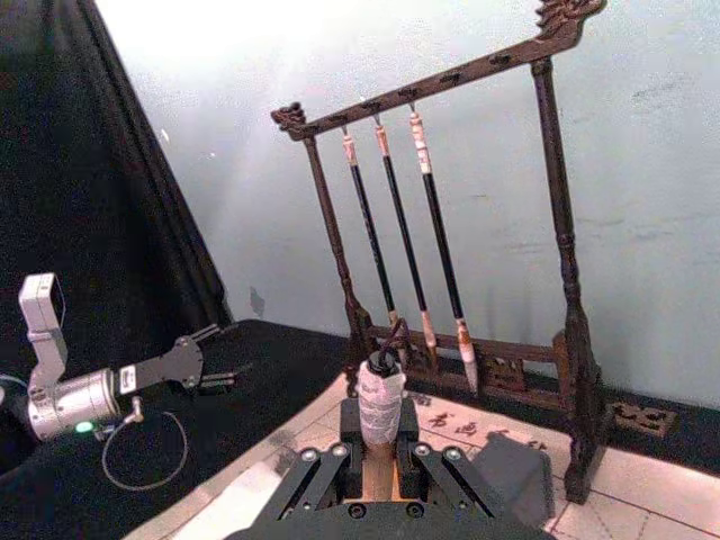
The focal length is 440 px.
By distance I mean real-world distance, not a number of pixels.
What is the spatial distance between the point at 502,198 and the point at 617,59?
16.3 centimetres

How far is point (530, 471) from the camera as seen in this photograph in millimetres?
315

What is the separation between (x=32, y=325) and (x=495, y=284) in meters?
0.478

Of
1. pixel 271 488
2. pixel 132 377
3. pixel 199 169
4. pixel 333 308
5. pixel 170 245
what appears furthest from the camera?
pixel 170 245

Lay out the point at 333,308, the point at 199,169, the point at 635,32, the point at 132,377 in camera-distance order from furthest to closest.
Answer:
the point at 199,169 → the point at 333,308 → the point at 132,377 → the point at 635,32

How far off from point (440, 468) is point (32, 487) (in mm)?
726

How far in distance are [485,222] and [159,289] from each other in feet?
2.716

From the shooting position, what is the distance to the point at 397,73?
1.673 ft

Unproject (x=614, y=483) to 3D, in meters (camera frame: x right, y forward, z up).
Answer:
(0.209, 0.356, -0.173)

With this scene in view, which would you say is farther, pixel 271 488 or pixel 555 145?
pixel 271 488

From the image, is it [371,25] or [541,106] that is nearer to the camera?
[541,106]

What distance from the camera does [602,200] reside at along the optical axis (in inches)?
15.96

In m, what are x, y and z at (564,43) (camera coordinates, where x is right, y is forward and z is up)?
(0.133, 0.283, 0.147)

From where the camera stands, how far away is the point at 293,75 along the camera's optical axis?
2.086ft

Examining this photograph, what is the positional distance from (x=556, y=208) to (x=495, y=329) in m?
0.263

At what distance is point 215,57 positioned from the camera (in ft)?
2.447

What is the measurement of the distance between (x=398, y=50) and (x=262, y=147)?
334 mm

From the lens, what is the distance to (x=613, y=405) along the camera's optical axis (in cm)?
43.6

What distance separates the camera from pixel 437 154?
0.513m

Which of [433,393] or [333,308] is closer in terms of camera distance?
[433,393]

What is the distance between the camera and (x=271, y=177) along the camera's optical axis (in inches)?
30.43

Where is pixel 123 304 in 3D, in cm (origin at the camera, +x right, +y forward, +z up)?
(-53.1, 99.9, -7.7)

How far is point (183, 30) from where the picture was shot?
2.549 ft
